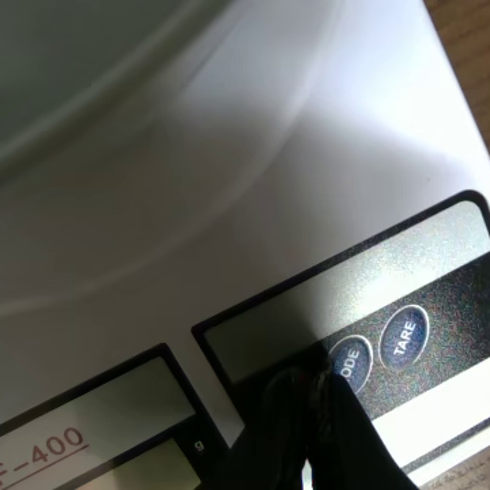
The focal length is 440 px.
Hit the button located at <407, 327> sideways toward the nearest side edge of the frame. Which way is that, left or right?
A) left
B) right
B
If the button located at <407, 327> were pushed to the right in the image, would it end up nearer the photo's centre?
A) yes
B) no
B
